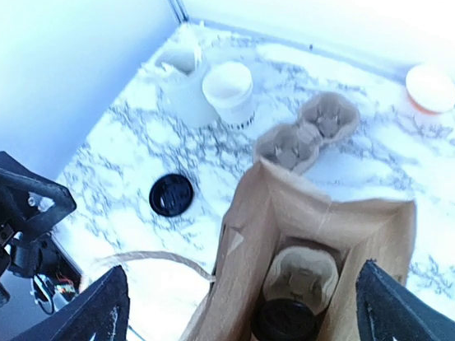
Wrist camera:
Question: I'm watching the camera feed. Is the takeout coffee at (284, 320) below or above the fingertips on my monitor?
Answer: below

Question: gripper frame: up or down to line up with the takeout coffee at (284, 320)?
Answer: down

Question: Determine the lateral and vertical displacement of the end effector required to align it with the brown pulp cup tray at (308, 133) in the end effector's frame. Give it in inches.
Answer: 4.9 inches to the right, then 4.6 inches down

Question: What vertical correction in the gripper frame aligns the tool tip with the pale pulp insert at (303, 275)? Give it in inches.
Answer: 11.0 inches down

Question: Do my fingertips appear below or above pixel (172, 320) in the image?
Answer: above

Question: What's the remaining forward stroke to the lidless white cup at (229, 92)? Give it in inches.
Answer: approximately 16.5 inches

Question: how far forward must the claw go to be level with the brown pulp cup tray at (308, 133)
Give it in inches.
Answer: approximately 15.3 inches

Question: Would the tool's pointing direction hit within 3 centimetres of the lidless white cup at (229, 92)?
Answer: nope

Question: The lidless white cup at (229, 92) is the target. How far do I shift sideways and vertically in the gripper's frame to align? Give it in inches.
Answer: 0.7 inches to the left, then 2.0 inches down

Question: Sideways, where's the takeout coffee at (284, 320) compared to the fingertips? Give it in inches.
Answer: 2.1 inches to the right

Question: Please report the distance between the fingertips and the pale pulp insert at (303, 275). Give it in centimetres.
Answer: approximately 36.5 centimetres

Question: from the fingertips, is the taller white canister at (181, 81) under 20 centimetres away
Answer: nope

